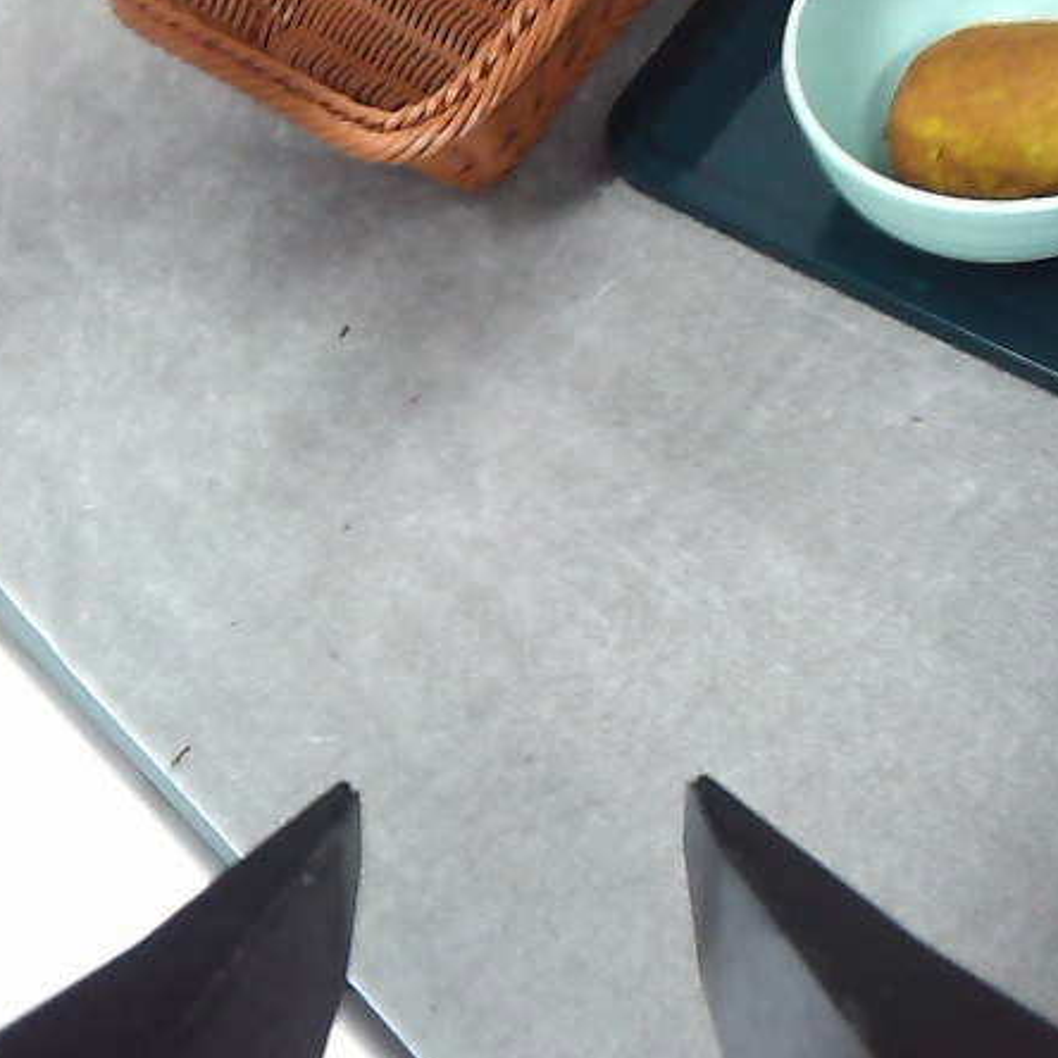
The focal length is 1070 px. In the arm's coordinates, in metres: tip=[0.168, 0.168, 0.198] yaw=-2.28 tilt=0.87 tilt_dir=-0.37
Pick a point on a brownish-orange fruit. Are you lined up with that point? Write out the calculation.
Brownish-orange fruit: pixel (1023, 106)
Where the gripper would land if lowered straight down: (765, 950)
Gap right in the picture ≈ 0.091 m
Gap up in the picture ≈ 0.201 m
Picture right, in the arm's axes = (cos(yaw), sin(yaw)) = (cos(-2.28), sin(-2.28)) = (-0.651, -0.759)
Picture up, in the arm's axes = (-sin(yaw), cos(yaw)) = (0.759, -0.651)
Move = gap right * picture right + gap up * picture up = 0.091 * (-0.651, -0.759) + 0.201 * (0.759, -0.651) = (0.093, -0.200) m
Target = tip + move = (0.168, 0.168) + (0.093, -0.200) = (0.261, -0.032) m
Length of the move = sqrt(0.093^2 + (-0.200)^2) = 0.221 m
Lined up (within 0.02 m)? 0.221 >= 0.02, so no
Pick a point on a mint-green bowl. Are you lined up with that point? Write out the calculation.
Mint-green bowl: pixel (837, 98)
Where the gripper would land if lowered straight down: (765, 950)
Gap right in the picture ≈ 0.048 m
Gap up in the picture ≈ 0.228 m
Picture right, in the arm's axes = (cos(yaw), sin(yaw)) = (cos(-2.28), sin(-2.28)) = (-0.651, -0.759)
Picture up, in the arm's axes = (-sin(yaw), cos(yaw)) = (0.759, -0.651)
Move = gap right * picture right + gap up * picture up = 0.048 * (-0.651, -0.759) + 0.228 * (0.759, -0.651) = (0.142, -0.185) m
Target = tip + move = (0.168, 0.168) + (0.142, -0.185) = (0.310, -0.017) m
Length of the move = sqrt(0.142^2 + (-0.185)^2) = 0.233 m
Lined up (within 0.02 m)? 0.233 >= 0.02, so no
